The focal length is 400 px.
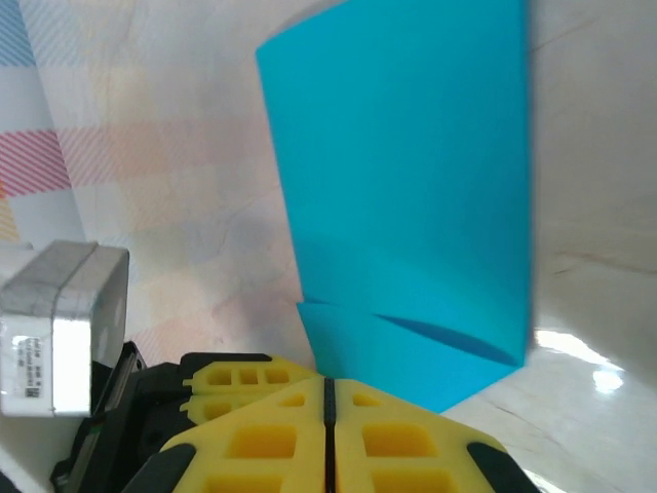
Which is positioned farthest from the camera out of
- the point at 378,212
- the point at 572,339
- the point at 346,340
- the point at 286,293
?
the point at 286,293

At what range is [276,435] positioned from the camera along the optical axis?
70mm

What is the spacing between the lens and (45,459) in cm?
13.8

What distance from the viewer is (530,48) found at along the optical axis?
0.085 metres

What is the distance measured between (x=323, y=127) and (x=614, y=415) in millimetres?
114

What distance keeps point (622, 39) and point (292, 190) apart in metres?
0.113

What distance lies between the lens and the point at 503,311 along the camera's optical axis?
0.105 metres

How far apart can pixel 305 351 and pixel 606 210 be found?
14.0 cm

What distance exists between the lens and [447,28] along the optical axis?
0.097 meters

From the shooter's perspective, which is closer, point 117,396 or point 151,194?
point 117,396

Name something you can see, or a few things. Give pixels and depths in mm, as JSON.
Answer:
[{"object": "sheet", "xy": [411, 185], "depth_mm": 118}]

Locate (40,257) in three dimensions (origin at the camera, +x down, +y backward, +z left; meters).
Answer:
(0.003, -0.122, 0.086)

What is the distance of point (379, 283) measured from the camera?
138 mm

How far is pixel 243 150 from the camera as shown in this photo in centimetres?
18.4

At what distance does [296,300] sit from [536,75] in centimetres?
13.0

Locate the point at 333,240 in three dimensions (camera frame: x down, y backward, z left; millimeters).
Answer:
(-3, -152, -4)

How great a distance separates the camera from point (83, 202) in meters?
0.532

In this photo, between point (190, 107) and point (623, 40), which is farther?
point (190, 107)
